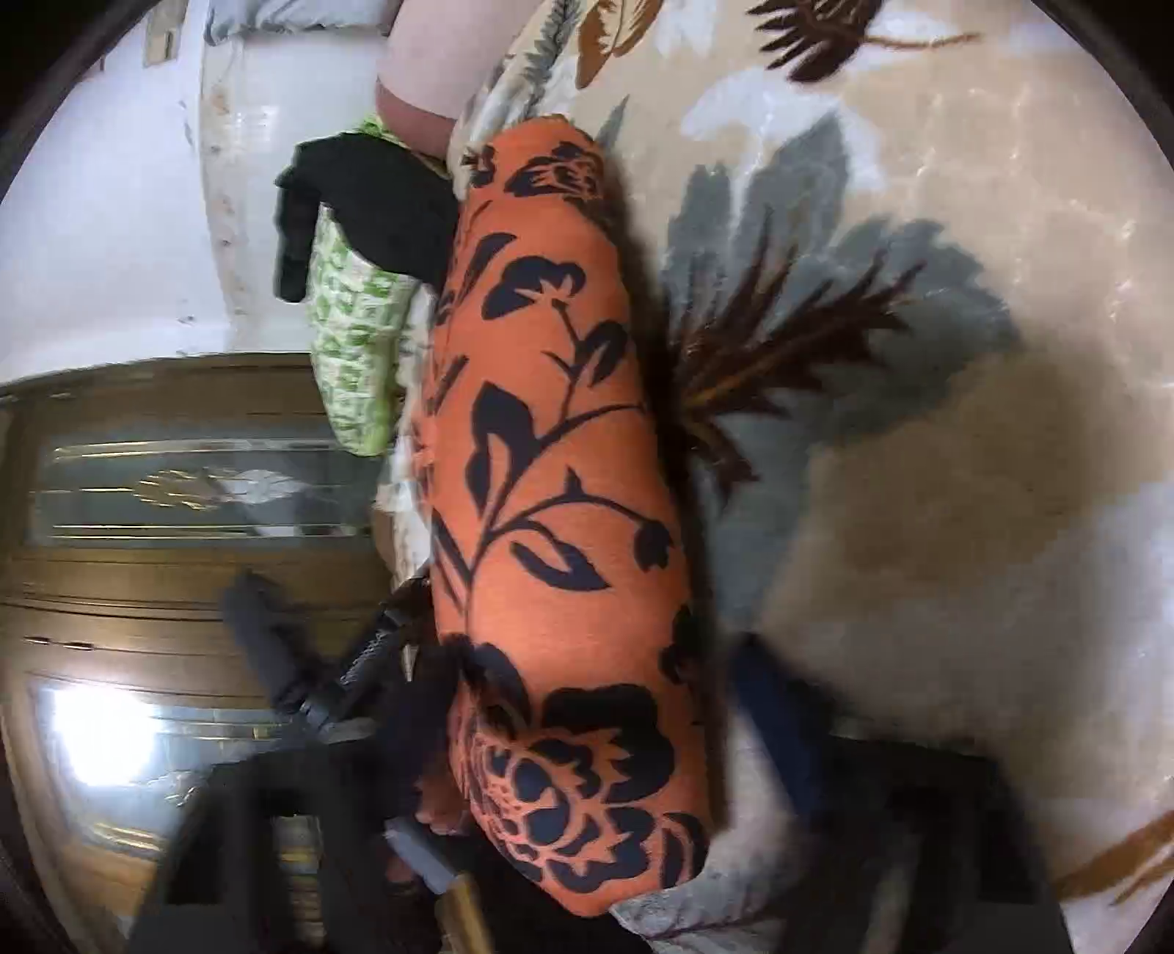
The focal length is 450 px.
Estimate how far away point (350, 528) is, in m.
1.102
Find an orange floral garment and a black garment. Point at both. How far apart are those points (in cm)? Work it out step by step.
Orange floral garment: pixel (560, 581), depth ~ 9.7 cm
Black garment: pixel (393, 207), depth ~ 38.5 cm
Difference in the image plane ~ 42.4 cm
Depth difference = 38.5 - 9.7 = 28.8 cm
Straight-line distance = sqrt(difference in the image plane**2 + depth difference**2) = sqrt(42.4**2 + 28.8**2) = 51.3 cm
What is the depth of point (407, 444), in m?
0.637
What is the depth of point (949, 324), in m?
0.063
